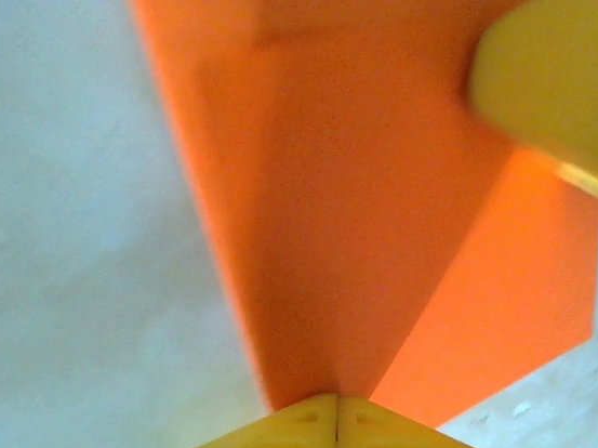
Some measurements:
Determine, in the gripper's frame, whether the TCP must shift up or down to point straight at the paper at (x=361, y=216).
Up.

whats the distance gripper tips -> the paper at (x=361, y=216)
Approximately 4.5 centimetres.

